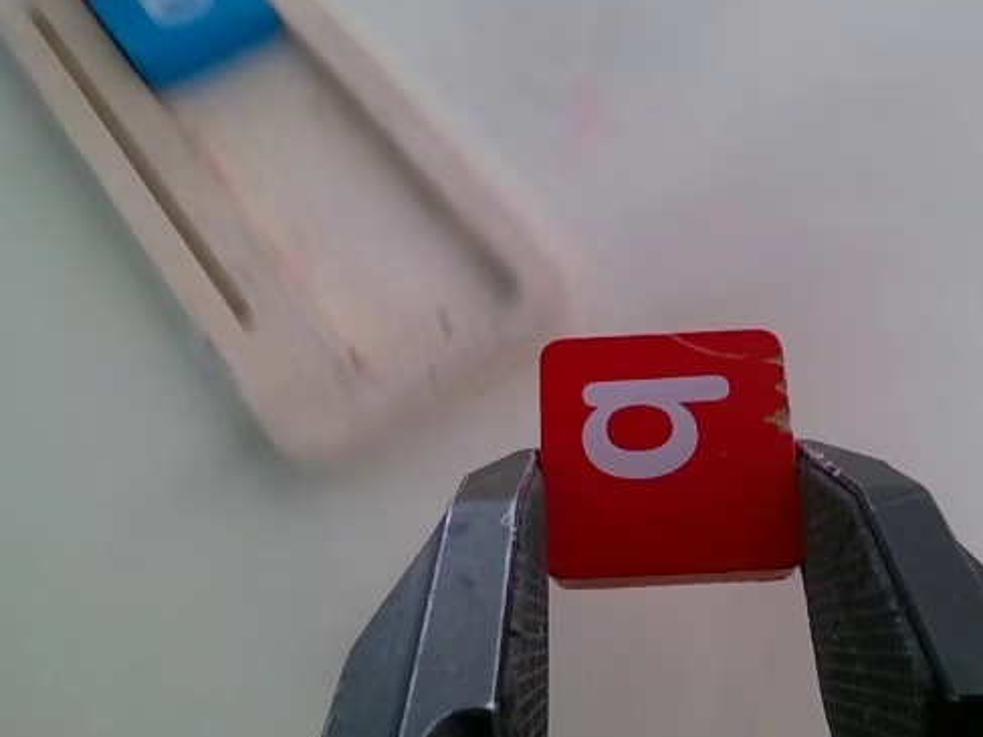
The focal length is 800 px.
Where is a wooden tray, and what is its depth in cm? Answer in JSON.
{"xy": [346, 257], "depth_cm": 15.9}
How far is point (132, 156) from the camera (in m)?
0.170
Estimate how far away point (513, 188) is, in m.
0.168
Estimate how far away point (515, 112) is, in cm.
17.7
